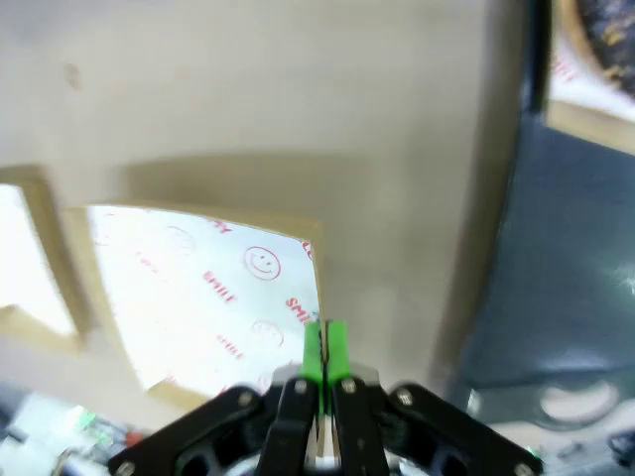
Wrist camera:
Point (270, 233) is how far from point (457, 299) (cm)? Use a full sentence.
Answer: The distance of point (457, 299) from point (270, 233) is about 12.9cm.
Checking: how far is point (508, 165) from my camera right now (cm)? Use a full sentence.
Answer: The camera sees point (508, 165) at a depth of 15.9cm.
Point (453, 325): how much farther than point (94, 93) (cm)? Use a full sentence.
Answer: From the viewpoint, point (453, 325) is farther than point (94, 93) by approximately 5.9cm.
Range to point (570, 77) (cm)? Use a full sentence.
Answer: The depth of point (570, 77) is 12.0cm.
